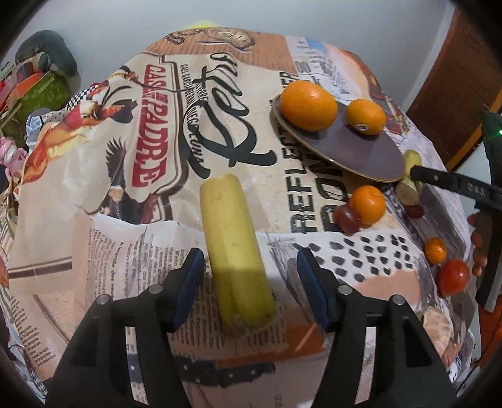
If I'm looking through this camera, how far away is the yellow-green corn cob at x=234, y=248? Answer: around 112 mm
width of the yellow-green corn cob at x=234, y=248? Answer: around 32 mm
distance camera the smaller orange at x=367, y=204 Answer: around 147 mm
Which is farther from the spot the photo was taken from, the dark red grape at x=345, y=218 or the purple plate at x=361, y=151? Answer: the purple plate
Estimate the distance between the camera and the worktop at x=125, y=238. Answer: around 121 mm
